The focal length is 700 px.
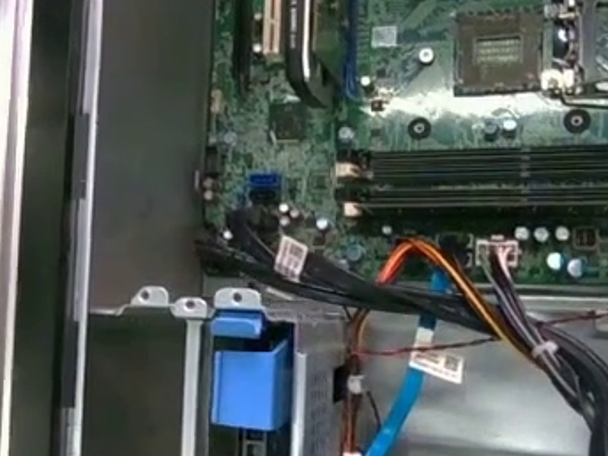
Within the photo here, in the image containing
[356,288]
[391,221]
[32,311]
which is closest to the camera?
[32,311]

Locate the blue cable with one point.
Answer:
(387, 442)

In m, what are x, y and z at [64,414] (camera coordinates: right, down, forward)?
(-0.087, 0.068, 0.244)

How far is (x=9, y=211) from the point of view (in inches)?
18.32

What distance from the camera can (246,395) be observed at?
23.9 centimetres

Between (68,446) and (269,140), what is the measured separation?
0.211 m

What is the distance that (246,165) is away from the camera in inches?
15.79

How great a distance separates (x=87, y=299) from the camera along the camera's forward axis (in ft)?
0.822

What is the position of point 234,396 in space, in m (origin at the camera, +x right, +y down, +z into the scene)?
(-0.024, 0.059, 0.240)

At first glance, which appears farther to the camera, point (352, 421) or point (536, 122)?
point (536, 122)

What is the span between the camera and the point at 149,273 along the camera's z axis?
1.070ft

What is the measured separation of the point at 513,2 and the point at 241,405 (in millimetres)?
254

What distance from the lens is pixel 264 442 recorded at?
0.785 feet

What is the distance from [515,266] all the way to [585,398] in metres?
0.074

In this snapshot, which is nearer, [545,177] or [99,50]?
[99,50]

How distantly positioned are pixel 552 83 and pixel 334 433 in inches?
7.94

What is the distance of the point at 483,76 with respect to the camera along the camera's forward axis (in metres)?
0.371

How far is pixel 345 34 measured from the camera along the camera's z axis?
37.6 cm
